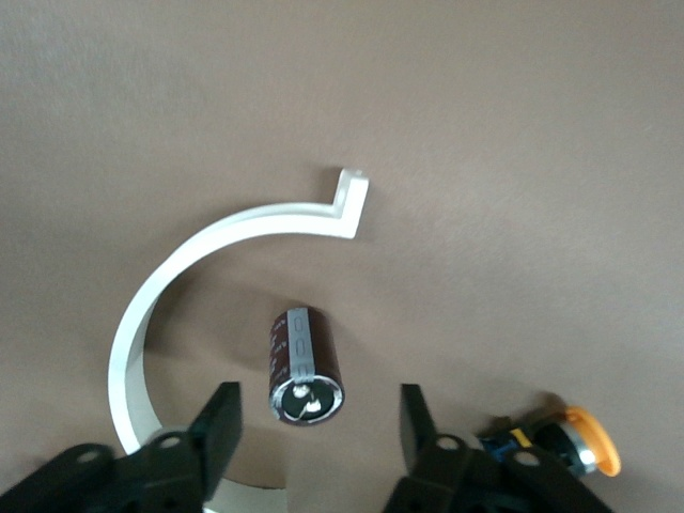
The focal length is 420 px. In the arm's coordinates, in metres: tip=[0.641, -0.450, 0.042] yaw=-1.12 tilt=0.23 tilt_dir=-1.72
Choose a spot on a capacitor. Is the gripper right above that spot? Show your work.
Capacitor: at (305, 364)
Where the gripper would land: (319, 417)
Offset right in the image: about -0.005 m
Offset up in the image: about 0.026 m
Image right, in the arm's axes = (cos(yaw), sin(yaw)) = (cos(-1.12), sin(-1.12)) = (0.436, -0.900)
Image up, in the arm's axes = (-sin(yaw), cos(yaw)) = (0.900, 0.436)
Move = offset right * image right + offset up * image up = -0.005 * (0.436, -0.900) + 0.026 * (0.900, 0.436) = (0.021, 0.016) m
New position = tip + move = (0.641, -0.450) + (0.021, 0.016) = (0.662, -0.434) m
Length of the move = sqrt(0.021^2 + 0.016^2) = 0.026 m
Lined up (within 0.02 m)? 0.026 >= 0.02, so no
